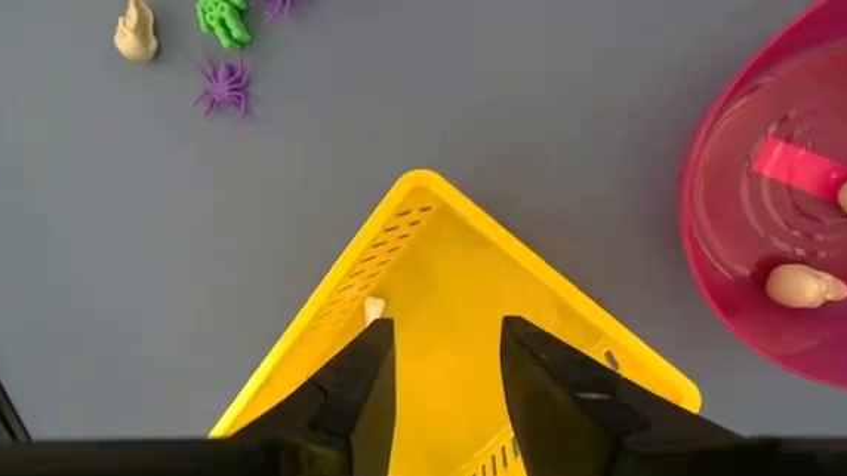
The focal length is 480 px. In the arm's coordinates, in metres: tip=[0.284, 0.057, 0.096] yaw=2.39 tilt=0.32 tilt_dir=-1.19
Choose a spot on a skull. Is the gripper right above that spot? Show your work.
Skull: at (797, 285)
Spot straight below the gripper: (495, 260)
Gap right in the image: about 0.103 m
Gap up in the image: about 0.000 m
Image right, in the arm's axes = (cos(yaw), sin(yaw)) = (cos(2.39), sin(2.39)) = (-0.731, 0.683)
Image up, in the arm's axes = (-sin(yaw), cos(yaw)) = (-0.683, -0.731)
Move = gap right * image right + gap up * image up = 0.103 * (-0.731, 0.683) + 0.000 * (-0.683, -0.731) = (-0.075, 0.070) m
Goal = tip + move = (0.284, 0.057) + (-0.075, 0.070) = (0.209, 0.127) m
Length of the move = sqrt((-0.075)^2 + 0.070^2) = 0.103 m
Lined up (within 0.02 m)? 0.103 >= 0.02, so no
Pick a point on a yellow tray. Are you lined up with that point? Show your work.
Yellow tray: at (439, 297)
Spot straight below the gripper: (495, 260)
Gap right in the image: about -0.023 m
Gap up in the image: about -0.018 m
Image right, in the arm's axes = (cos(yaw), sin(yaw)) = (cos(2.39), sin(2.39)) = (-0.731, 0.683)
Image up, in the arm's axes = (-sin(yaw), cos(yaw)) = (-0.683, -0.731)
Move = gap right * image right + gap up * image up = -0.023 * (-0.731, 0.683) + (-0.018) * (-0.683, -0.731) = (0.029, -0.003) m
Goal = tip + move = (0.284, 0.057) + (0.029, -0.003) = (0.313, 0.054) m
Length of the move = sqrt(0.029^2 + (-0.003)^2) = 0.029 m
Lined up (within 0.02 m)? 0.029 >= 0.02, so no
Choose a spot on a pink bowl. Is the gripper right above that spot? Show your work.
Pink bowl: at (730, 177)
Spot straight below the gripper: (495, 260)
Gap right in the image: about 0.080 m
Gap up in the image: about 0.035 m
Image right, in the arm's axes = (cos(yaw), sin(yaw)) = (cos(2.39), sin(2.39)) = (-0.731, 0.683)
Image up, in the arm's axes = (-sin(yaw), cos(yaw)) = (-0.683, -0.731)
Move = gap right * image right + gap up * image up = 0.080 * (-0.731, 0.683) + 0.035 * (-0.683, -0.731) = (-0.082, 0.029) m
Goal = tip + move = (0.284, 0.057) + (-0.082, 0.029) = (0.202, 0.086) m
Length of the move = sqrt((-0.082)^2 + 0.029^2) = 0.087 m
Lined up (within 0.02 m)? 0.087 >= 0.02, so no
